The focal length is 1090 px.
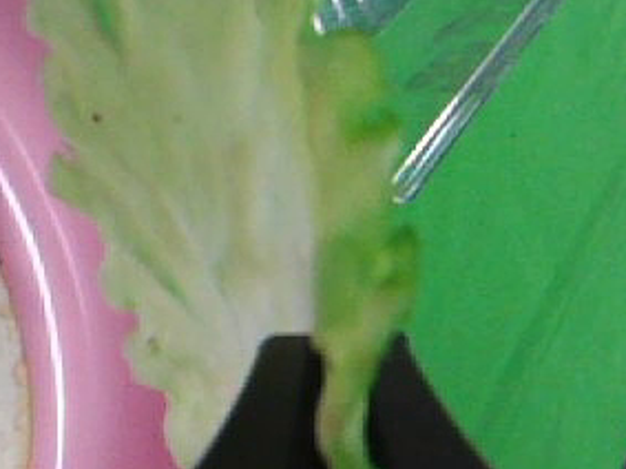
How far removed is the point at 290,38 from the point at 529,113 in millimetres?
301

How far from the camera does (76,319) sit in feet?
0.723

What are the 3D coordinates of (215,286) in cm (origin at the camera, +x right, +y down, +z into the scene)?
(-1.1, 0.6, 12.0)

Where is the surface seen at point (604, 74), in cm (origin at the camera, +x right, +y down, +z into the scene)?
(12.3, -6.8, 45.7)

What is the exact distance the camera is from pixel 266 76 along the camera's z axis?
11.5 cm

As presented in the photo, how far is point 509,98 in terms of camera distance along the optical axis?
391mm

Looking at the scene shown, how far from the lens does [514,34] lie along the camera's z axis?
0.970 ft

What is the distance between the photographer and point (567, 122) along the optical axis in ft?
1.406

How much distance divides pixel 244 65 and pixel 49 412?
12.5 cm

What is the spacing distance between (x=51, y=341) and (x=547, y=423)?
0.245m

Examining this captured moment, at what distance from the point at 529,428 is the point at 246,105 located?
0.312m

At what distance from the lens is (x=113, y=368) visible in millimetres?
223

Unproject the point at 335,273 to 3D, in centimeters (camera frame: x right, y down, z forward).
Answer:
(0.2, 0.4, 11.3)

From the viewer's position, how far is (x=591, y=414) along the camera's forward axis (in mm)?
444

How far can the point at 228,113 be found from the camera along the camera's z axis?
4.59 inches

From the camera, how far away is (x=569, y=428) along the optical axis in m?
0.428

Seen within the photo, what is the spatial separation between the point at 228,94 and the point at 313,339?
0.028m
